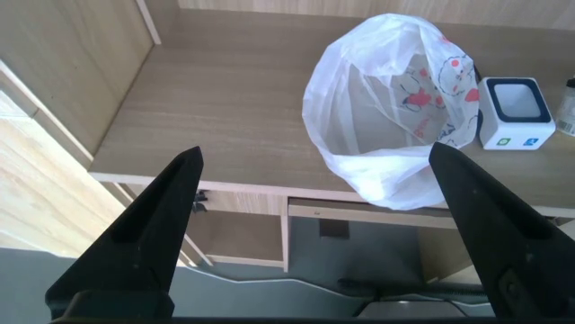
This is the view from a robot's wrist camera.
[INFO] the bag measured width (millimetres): 258
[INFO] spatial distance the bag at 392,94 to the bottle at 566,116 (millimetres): 312
